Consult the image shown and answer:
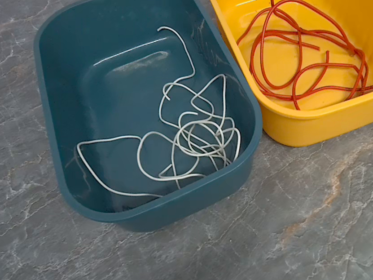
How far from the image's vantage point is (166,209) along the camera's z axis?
23.5cm

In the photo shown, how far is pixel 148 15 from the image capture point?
1.270ft

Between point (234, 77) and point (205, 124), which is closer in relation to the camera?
point (234, 77)

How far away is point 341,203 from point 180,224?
0.151 metres

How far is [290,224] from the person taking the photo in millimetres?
256

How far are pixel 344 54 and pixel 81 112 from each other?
298 millimetres

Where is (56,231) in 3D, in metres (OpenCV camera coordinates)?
(-0.117, 0.082, 0.308)

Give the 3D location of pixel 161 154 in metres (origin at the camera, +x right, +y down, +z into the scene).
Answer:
(-0.022, 0.015, 0.322)

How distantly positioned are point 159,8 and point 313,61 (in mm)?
186

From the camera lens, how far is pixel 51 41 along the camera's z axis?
36.2 cm

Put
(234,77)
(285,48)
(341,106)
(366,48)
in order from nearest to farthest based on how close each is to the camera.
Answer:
(341,106) < (234,77) < (366,48) < (285,48)

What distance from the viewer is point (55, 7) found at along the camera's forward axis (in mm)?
497

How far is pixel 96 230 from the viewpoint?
29.8cm

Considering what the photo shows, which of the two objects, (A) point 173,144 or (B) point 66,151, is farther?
(A) point 173,144

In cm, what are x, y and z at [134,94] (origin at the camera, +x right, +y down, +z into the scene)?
(-5.3, -4.5, 37.2)

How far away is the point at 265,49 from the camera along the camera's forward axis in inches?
14.46

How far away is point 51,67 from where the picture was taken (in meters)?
0.344

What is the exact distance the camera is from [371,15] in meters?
0.305

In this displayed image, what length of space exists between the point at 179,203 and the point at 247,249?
0.074 metres

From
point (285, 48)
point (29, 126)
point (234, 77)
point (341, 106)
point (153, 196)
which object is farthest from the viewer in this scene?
point (29, 126)

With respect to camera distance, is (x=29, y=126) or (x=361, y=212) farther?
(x=29, y=126)

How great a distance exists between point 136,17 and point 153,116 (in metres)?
0.113

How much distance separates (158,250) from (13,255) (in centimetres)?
13.3
